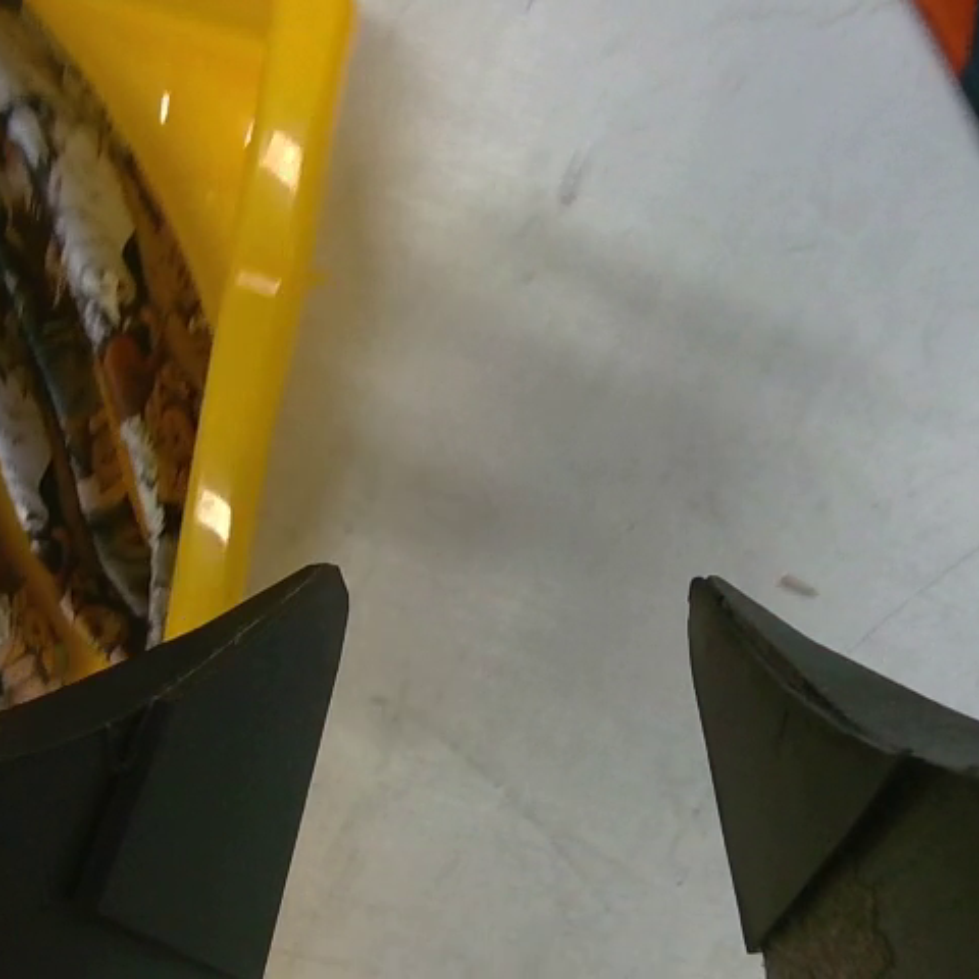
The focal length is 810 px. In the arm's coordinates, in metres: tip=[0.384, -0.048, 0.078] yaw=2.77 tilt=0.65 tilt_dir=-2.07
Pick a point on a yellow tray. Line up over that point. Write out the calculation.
Yellow tray: pixel (221, 90)
Spot straight below the gripper: (502, 501)
Offset right in the picture ≈ -0.065 m
Offset up in the picture ≈ 0.100 m
Picture right, in the arm's axes = (cos(yaw), sin(yaw)) = (cos(2.77), sin(2.77)) = (-0.932, 0.363)
Picture up, in the arm's axes = (-sin(yaw), cos(yaw)) = (-0.363, -0.932)
Move = offset right * picture right + offset up * picture up = -0.065 * (-0.932, 0.363) + 0.100 * (-0.363, -0.932) = (0.024, -0.117) m
Target = tip + move = (0.384, -0.048) + (0.024, -0.117) = (0.408, -0.165) m
Length of the move = sqrt(0.024^2 + (-0.117)^2) = 0.119 m
Already lined up (within 0.02 m)? 0.119 >= 0.02, so no
